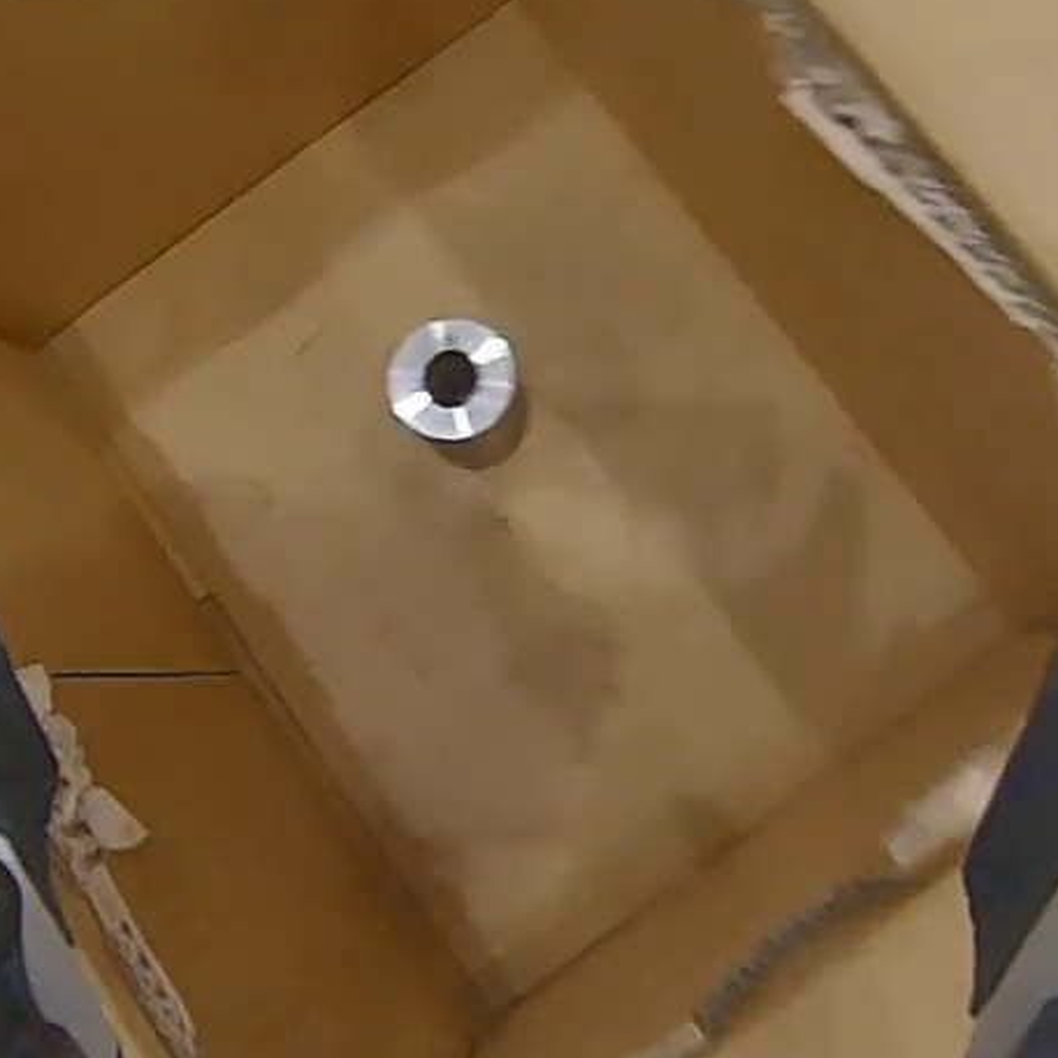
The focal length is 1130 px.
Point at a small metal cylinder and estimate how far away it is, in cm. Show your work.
Position in the image: (448, 386)
Edges: (424, 443), (500, 334)
Size in the image = √((500 - 424)² + (443 - 334)²) = 133 px
True size ≈ 4.0 cm
Depth = focal length × true size / size in the image = 1130 × 4.0 / 133 = 34.0 cm
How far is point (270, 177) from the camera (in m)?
0.407
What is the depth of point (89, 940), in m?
0.217
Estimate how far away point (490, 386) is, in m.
0.340
